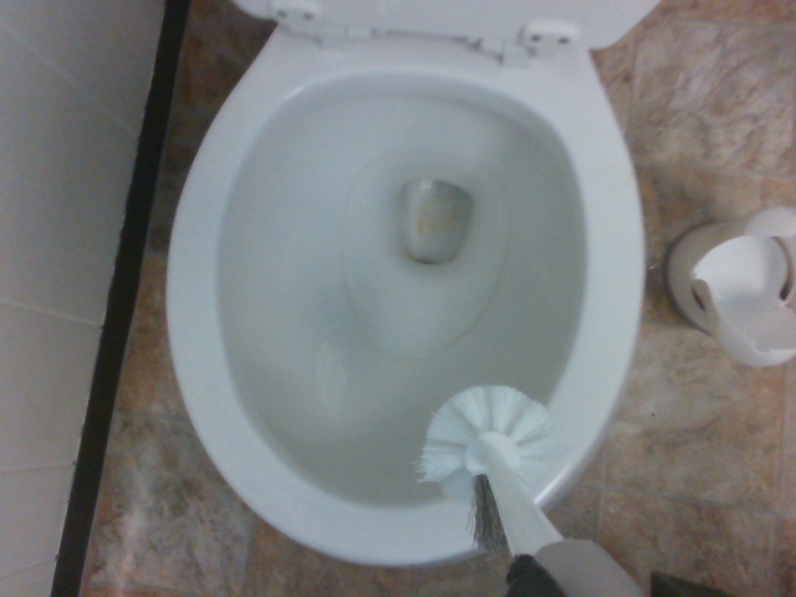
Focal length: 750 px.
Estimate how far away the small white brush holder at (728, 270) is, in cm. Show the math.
Physical size ≈ 13.8 cm
Opposite edges: (730, 223), (730, 355)
Size in pixels = 355 - 223 = 132 px
Depth = focal length × physical size / size in pixels = 750 × 13.8 / 132 = 78.4 cm
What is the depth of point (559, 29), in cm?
51.4
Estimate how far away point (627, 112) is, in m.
0.95
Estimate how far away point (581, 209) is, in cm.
55.6
